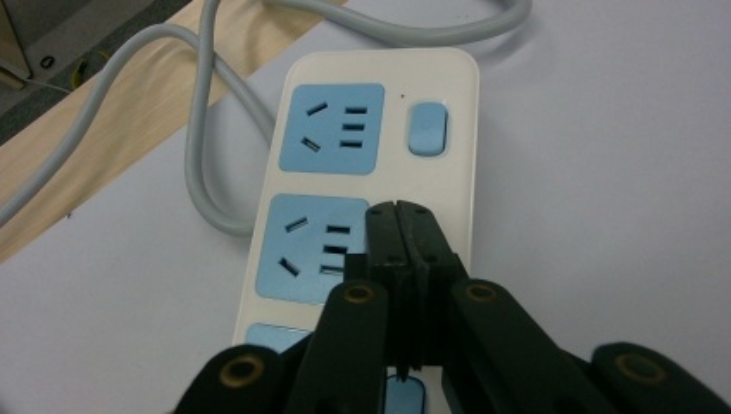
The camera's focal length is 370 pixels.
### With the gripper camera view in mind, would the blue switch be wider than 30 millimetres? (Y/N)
N

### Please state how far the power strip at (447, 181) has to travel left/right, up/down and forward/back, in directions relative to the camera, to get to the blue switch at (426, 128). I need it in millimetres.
left: 6 millimetres / up: 18 millimetres / forward: 5 millimetres

